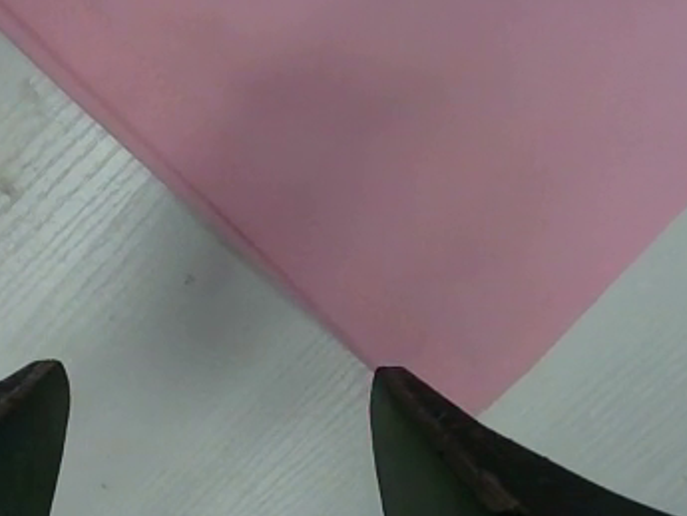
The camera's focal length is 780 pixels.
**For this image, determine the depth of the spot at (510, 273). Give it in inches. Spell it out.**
Ten inches

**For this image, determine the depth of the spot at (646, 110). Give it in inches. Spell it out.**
Ten inches

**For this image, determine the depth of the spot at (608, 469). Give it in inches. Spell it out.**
Eleven inches

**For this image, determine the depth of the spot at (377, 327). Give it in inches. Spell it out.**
Ten inches

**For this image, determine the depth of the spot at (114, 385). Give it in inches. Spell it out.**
Ten inches

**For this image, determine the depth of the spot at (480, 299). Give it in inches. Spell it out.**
Ten inches

